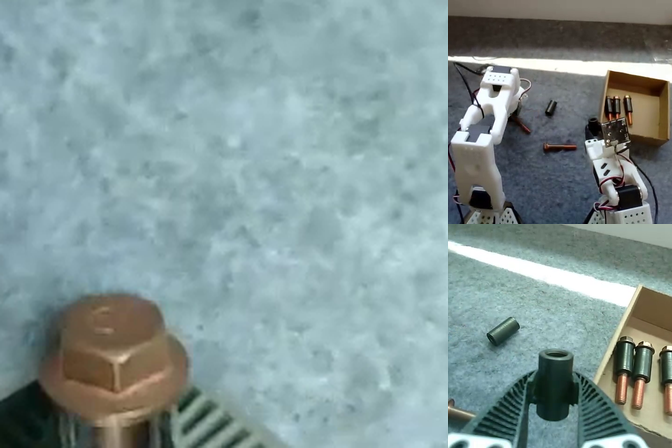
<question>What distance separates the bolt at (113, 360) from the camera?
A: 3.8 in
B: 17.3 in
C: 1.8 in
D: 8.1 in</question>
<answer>A</answer>
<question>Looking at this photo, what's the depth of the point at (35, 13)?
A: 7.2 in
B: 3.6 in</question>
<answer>B</answer>
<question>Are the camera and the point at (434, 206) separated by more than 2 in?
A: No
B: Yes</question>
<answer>B</answer>
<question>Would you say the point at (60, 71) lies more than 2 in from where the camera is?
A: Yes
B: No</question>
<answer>A</answer>
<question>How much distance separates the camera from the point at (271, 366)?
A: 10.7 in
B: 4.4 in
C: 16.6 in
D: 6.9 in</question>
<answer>B</answer>
